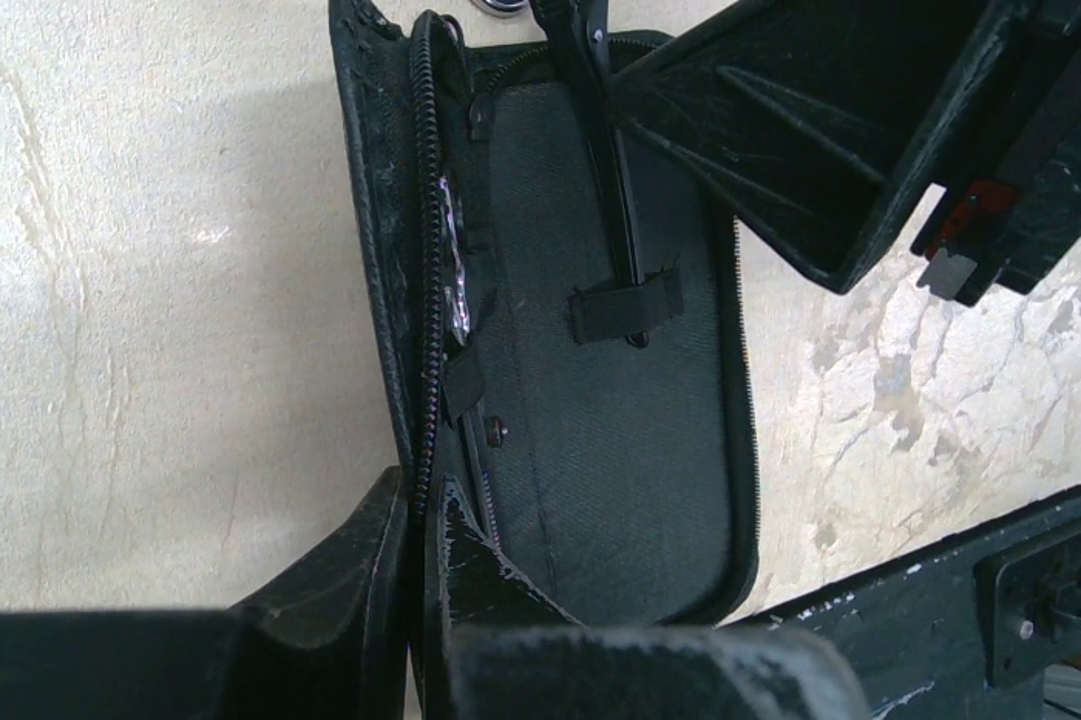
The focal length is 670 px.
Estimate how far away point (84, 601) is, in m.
0.178
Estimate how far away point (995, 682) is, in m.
0.339
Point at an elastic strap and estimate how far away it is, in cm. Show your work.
Pixel: (627, 309)
Edge pixels: (622, 287), (633, 335)
Span in pixels = √((633 − 622)² + (335 − 287)²) = 49 px
Actual span ≈ 1.7 cm
Depth = focal length × actual span / span in pixels = 670 × 1.7 / 49 = 23.2 cm
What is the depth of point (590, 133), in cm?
20.9
